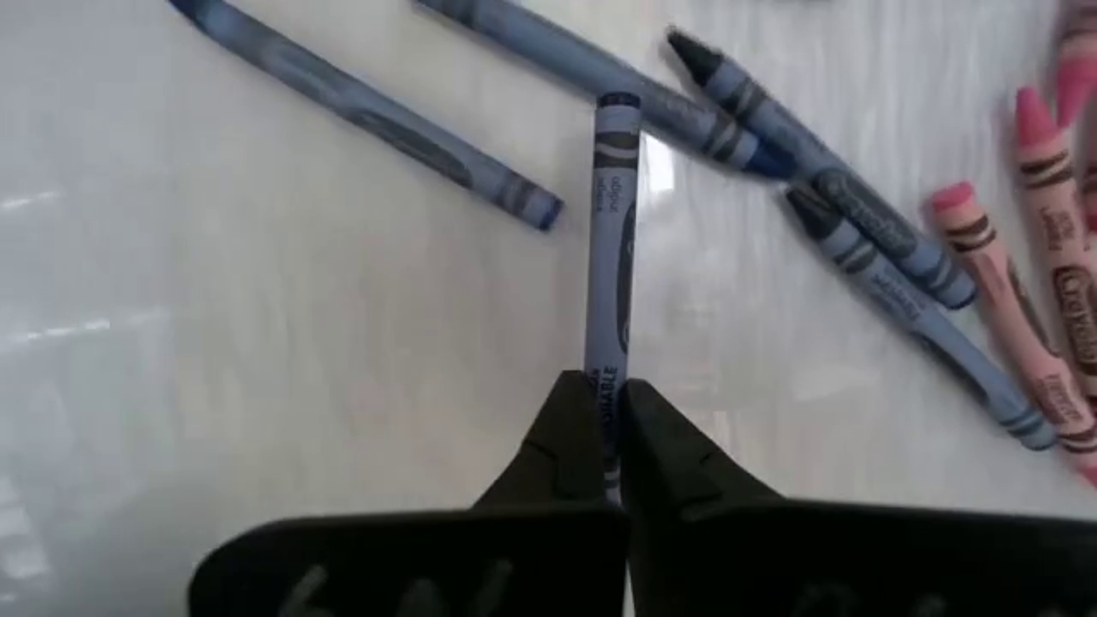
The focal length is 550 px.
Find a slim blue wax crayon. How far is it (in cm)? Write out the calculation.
Position in the image: (912, 249)
Edge pixels: (669, 33), (971, 302)
Size in pixels = √((971 − 669)² + (302 − 33)²) = 404 px
Actual size ≈ 9.4 cm
Depth = focal length × actual size / size in pixels = 550 × 9.4 / 404 = 12.8 cm
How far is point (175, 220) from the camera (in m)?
0.119
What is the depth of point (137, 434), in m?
0.125
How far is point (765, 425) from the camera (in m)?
0.133
